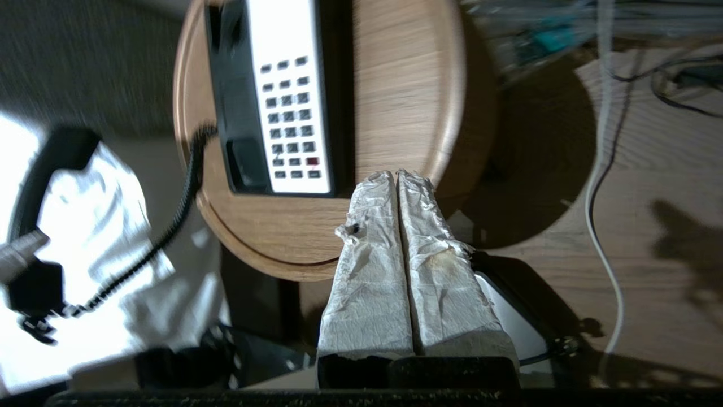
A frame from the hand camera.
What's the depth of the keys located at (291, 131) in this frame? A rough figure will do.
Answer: approx. 35cm
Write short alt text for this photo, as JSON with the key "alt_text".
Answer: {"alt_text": "Wrist camera view of a gripper with wrapped fingers above a round wooden table, with a corded phone whose handset is off its base."}
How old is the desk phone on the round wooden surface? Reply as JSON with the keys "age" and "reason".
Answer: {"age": null, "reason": "The photo doesn't show how old the phone is, so I can't tell."}
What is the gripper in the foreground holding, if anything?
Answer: Nothing that can be seen.
